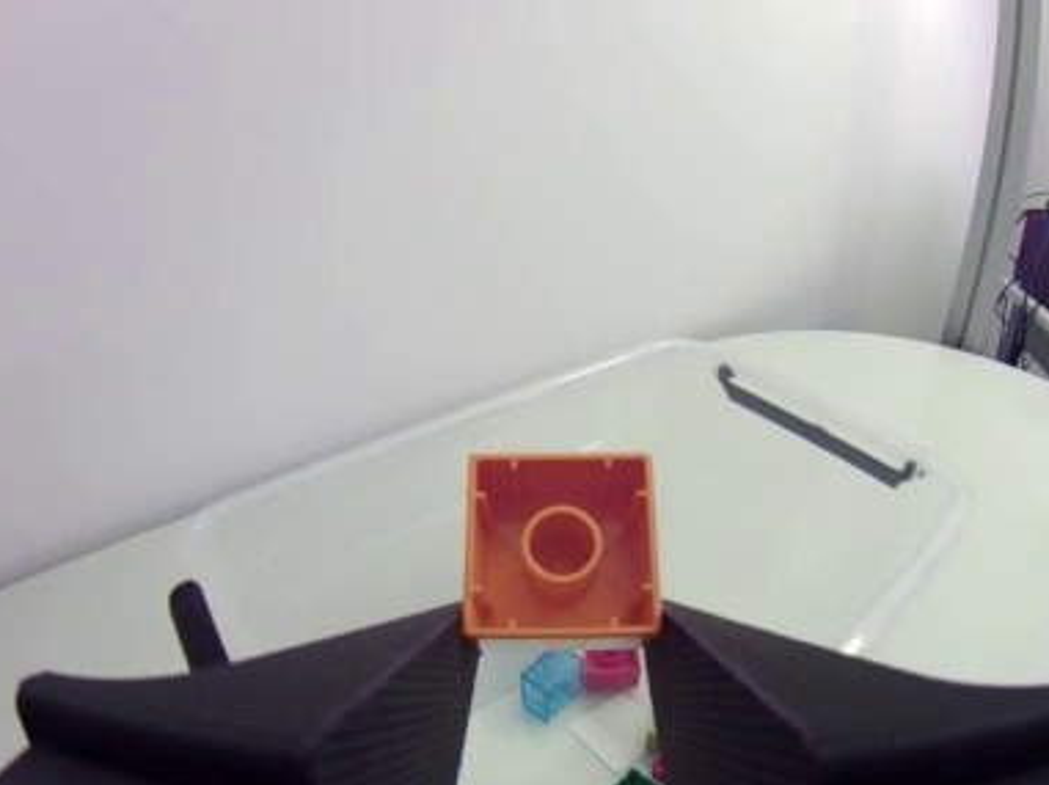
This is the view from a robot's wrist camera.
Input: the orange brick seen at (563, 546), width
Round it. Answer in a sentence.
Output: To grasp the orange brick seen at (563, 546), the gripper must open about 3 centimeters.
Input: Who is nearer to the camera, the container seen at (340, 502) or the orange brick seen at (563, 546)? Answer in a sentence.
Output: In this photo, of the container seen at (340, 502) and the orange brick seen at (563, 546), the one closer to the camera is the orange brick.
